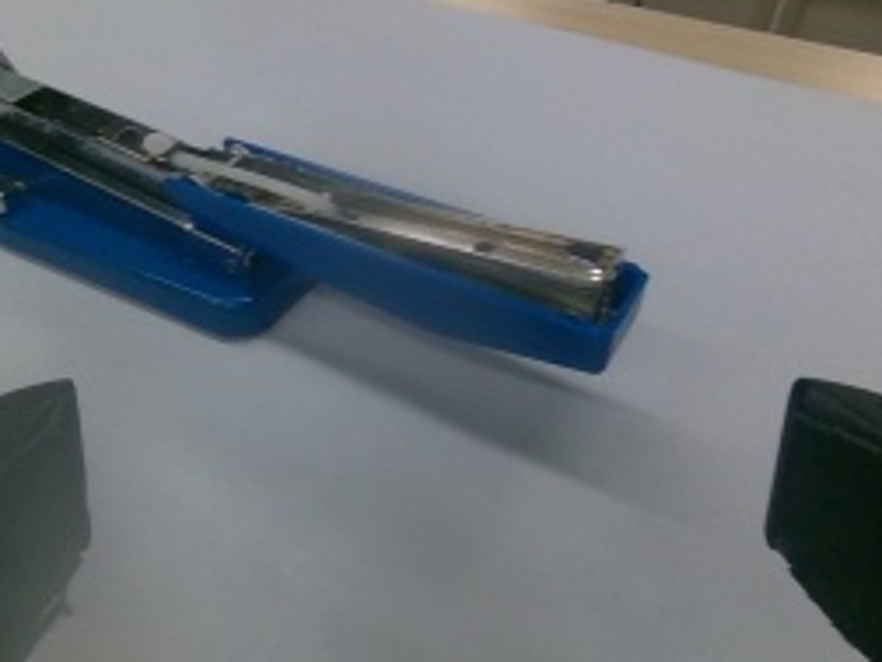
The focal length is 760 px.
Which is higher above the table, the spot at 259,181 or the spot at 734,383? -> the spot at 259,181
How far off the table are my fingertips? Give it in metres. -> 0.047 meters
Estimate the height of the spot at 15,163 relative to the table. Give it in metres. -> 0.018 meters
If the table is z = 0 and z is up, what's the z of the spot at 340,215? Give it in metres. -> 0.032 meters
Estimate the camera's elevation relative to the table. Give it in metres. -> 0.132 meters
